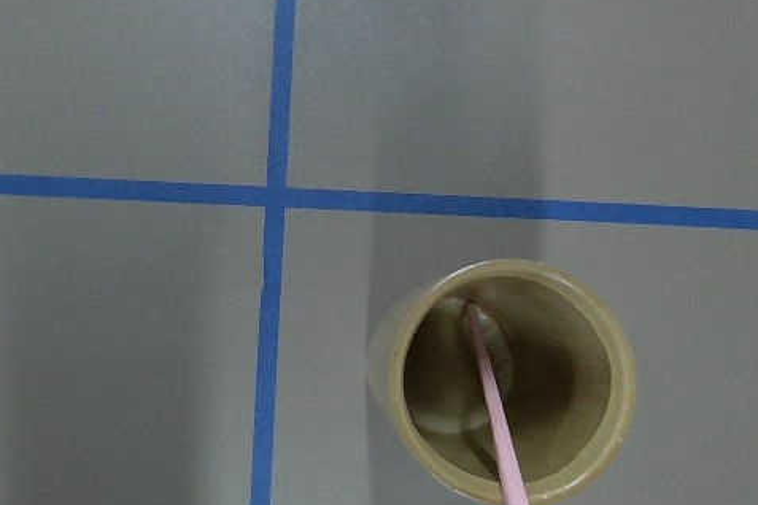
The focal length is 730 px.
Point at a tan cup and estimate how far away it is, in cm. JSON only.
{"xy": [560, 351], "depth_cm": 29.3}
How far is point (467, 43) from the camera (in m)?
0.372
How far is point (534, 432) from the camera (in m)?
0.298
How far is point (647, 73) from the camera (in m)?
0.376
